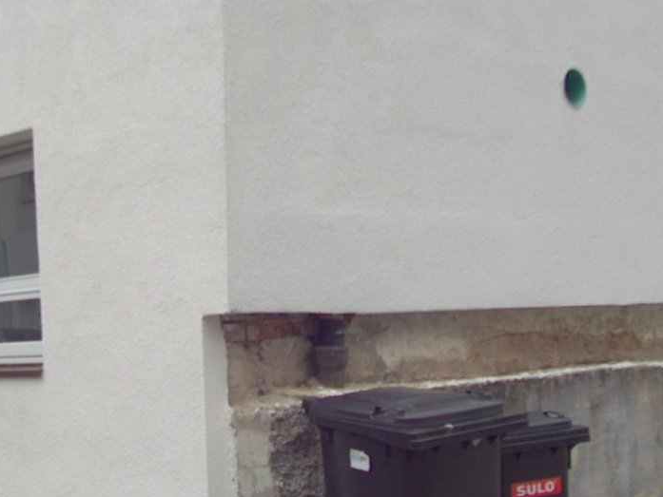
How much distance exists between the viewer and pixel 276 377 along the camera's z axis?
3992mm

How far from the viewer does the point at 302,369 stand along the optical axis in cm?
409

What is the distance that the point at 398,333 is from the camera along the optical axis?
447 centimetres

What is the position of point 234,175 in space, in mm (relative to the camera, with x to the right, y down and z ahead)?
(-380, -277, 3704)

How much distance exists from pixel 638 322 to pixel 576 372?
1002 mm

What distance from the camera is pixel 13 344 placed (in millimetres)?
5448

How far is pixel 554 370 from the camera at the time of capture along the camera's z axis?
192 inches

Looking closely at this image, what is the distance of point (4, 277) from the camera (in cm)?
480

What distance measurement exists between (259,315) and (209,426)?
1.73ft

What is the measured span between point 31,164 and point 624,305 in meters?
3.38

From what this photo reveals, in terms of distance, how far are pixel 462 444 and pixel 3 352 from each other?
8.51 feet

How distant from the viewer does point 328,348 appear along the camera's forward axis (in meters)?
4.07

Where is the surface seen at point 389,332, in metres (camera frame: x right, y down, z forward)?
(0.25, 0.38, 4.45)

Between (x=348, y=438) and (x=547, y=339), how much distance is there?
2092 millimetres

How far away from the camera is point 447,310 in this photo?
15.5 feet

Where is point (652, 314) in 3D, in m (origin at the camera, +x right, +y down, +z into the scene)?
(1.83, 0.39, 5.93)

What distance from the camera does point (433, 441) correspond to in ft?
10.5
